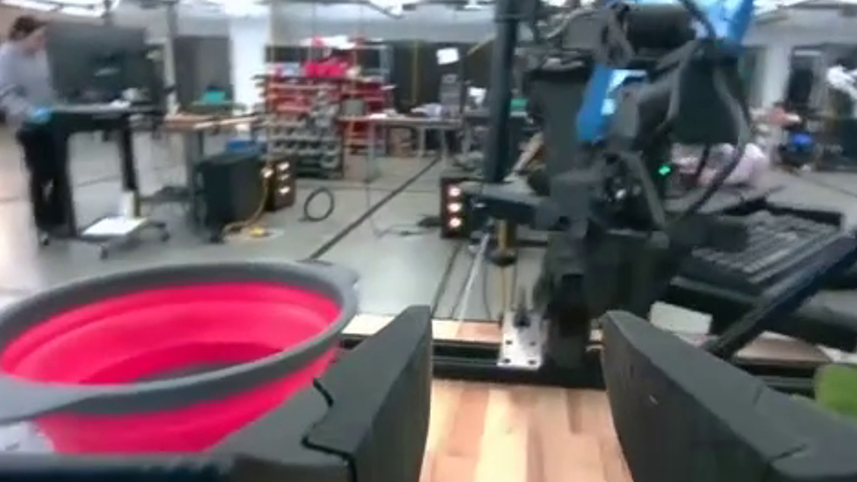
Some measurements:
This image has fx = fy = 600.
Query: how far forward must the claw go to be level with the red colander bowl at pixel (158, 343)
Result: 0.258 m.
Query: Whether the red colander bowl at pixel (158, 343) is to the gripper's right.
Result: No.
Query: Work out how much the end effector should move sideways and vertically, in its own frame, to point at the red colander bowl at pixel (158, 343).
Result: Left: 0.222 m / down: 0.157 m.
